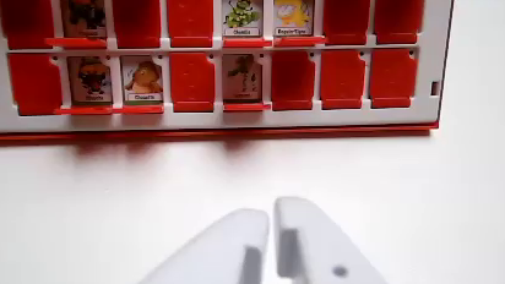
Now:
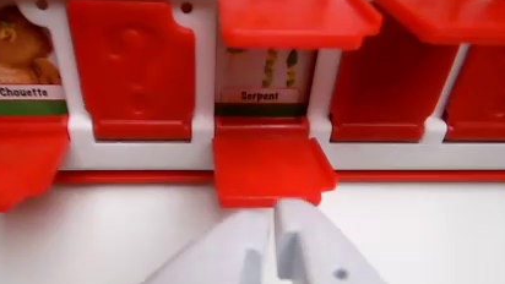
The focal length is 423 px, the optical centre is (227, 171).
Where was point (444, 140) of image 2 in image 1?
[322, 108]
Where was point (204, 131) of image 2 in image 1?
[219, 106]
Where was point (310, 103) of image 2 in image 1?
[262, 94]
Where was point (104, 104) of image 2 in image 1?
[178, 94]
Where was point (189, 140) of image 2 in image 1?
[212, 111]
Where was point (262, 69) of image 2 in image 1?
[242, 83]
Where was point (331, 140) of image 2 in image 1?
[273, 110]
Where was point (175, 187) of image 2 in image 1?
[206, 142]
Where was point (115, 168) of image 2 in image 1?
[180, 127]
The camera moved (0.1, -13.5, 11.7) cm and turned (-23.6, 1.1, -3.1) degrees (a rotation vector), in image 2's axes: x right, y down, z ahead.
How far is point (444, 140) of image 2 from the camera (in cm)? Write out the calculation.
In image 1: (322, 108)
Lens distortion: small
Without the rotation = (322, 108) rotated by (23.6, -1.1, 3.1) degrees = (337, -87)
Shift in y = -87 - 140 = -227 px
Pixels from centre = -87 - 171 = -258 px
Depth = (focal length × move down - pixels from centre × move ahead) / shift = (423 × (-13.5) - (-258) × 11.7) / (-227) = (-5710.5 - (-3018.6)) / (-227) = -2691.9 / (-227) = 11.9 cm
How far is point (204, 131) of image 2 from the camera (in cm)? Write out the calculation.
In image 1: (219, 106)
Lens distortion: small
Without the rotation = (219, 106) rotated by (23.6, -1.1, 3.1) degrees = (218, -97)
Shift in y = -97 - 131 = -228 px
Pixels from centre = -97 - 171 = -268 px
Depth = (focal length × move down - pixels from centre × move ahead) / shift = (423 × (-13.5) - (-268) × 11.7) / (-228) = (-5710.5 - (-3135.6)) / (-228) = -2574.9 / (-228) = 11.3 cm
